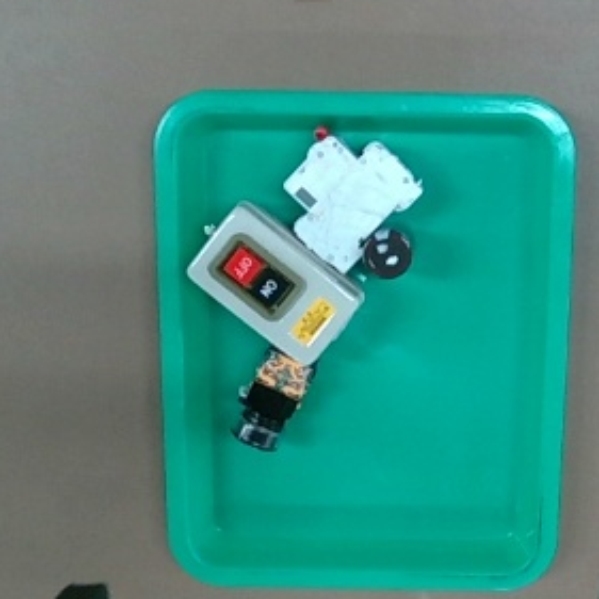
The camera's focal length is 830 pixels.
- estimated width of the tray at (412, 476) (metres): 0.262
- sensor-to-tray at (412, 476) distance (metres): 0.580
